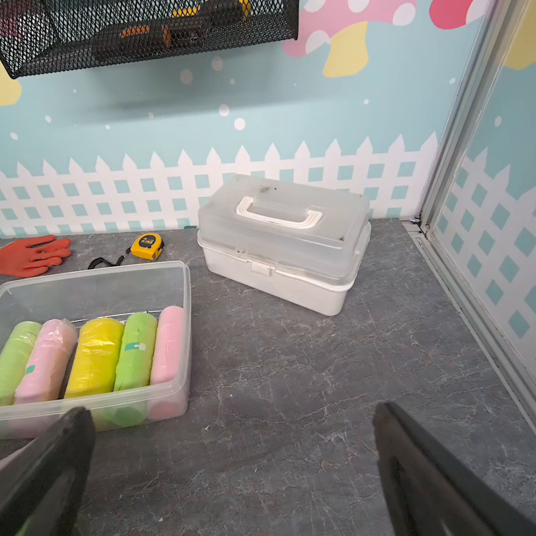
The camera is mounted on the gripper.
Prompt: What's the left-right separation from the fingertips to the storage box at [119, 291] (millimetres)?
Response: 188mm left.

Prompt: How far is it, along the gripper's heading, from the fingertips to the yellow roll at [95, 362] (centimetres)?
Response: 24.1cm.

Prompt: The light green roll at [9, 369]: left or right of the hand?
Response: Left.

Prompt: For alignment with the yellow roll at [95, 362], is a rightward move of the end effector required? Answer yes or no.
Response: No.

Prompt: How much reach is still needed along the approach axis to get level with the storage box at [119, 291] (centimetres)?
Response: 35.8cm.

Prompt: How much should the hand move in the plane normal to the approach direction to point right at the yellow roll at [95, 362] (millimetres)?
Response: 185mm left, 208mm down.

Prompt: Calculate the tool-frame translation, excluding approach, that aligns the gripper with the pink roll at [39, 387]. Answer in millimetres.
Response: 252mm left, 226mm down.

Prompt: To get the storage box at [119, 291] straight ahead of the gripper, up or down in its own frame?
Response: Down.

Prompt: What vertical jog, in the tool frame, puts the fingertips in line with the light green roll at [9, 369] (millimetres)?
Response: 217mm down.

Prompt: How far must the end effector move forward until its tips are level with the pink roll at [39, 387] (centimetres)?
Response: 21.5cm.

